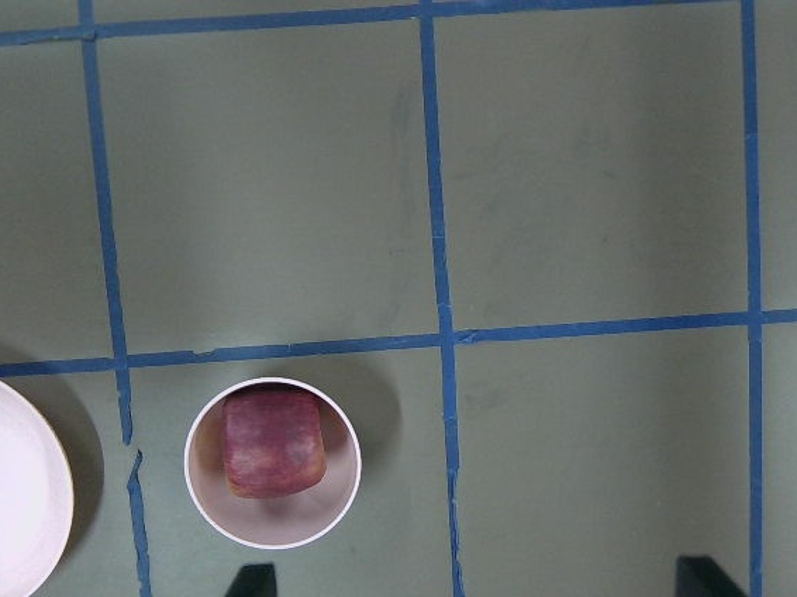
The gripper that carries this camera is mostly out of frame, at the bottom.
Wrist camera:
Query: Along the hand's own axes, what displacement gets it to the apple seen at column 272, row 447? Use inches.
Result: left: 4.5, down: 1.6 and forward: 10.5
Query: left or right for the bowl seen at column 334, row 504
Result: left
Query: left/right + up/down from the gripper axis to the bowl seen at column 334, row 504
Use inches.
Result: left: 3.1 and down: 3.6
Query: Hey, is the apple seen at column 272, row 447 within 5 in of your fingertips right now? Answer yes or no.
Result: no
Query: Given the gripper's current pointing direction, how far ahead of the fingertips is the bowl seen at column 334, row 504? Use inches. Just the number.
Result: 11.8
